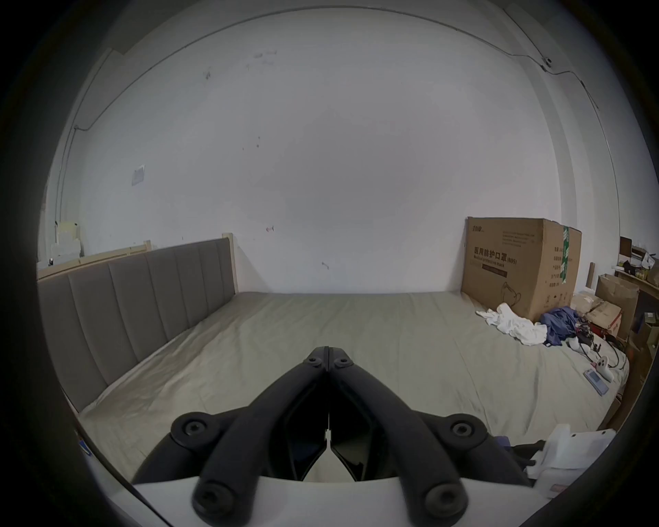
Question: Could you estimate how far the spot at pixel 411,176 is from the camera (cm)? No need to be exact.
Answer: Roughly 102 cm from the viewpoint.

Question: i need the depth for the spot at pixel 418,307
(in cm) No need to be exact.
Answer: Roughly 90 cm from the viewpoint.

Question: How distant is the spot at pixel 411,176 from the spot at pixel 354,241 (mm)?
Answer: ~526 mm

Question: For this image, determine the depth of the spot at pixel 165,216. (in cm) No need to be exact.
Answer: Roughly 112 cm.

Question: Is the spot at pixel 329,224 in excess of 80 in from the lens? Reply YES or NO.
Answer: NO

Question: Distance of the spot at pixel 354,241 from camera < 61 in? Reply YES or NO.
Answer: YES

